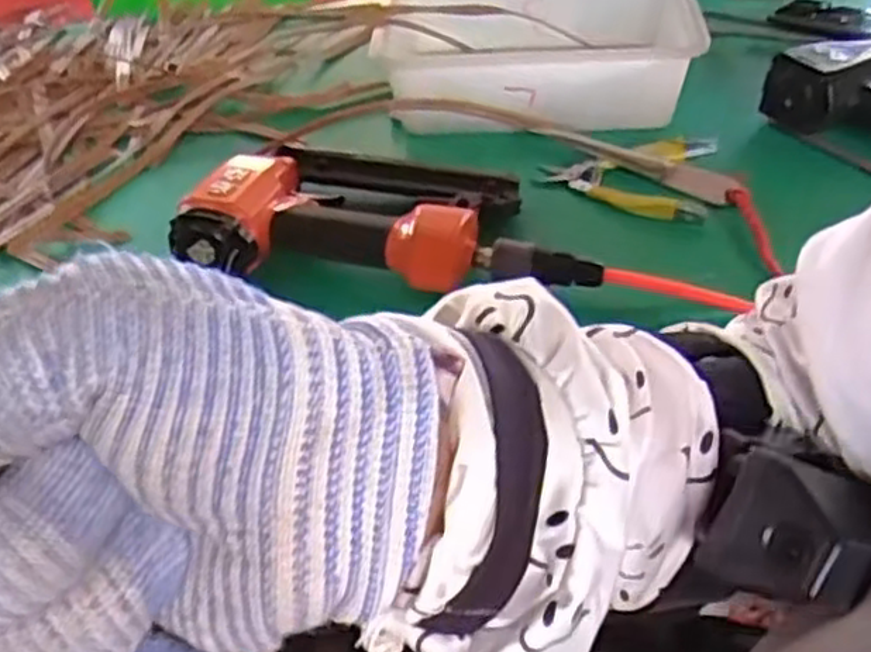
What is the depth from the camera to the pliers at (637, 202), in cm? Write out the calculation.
Edge pixels: (541, 181), (715, 143)
Physical span across the view ≈ 13.9 cm
Span in pixels = √((715 - 541)² + (181 - 143)²) = 178 px
Focal length ≈ 920 px
Depth = focal length · physical span / span in pixels = 920 · 13.9 / 178 = 71.8 cm
